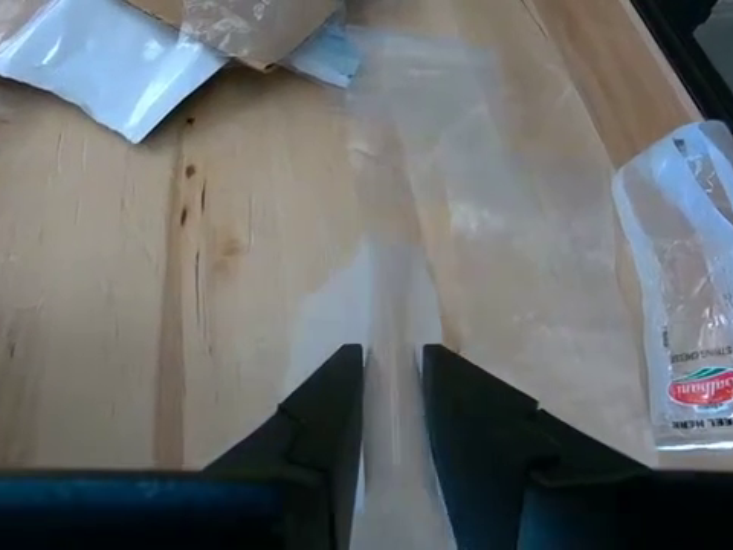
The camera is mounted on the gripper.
What distance separates pixel (x=718, y=405) from the camera?
=> 14.9 cm
Which would the camera see as farther away: pixel (x=162, y=63) or pixel (x=417, y=31)?
=> Pixel (x=417, y=31)
In this image, is pixel (x=41, y=347) over 29 cm away from the camera?
=> No
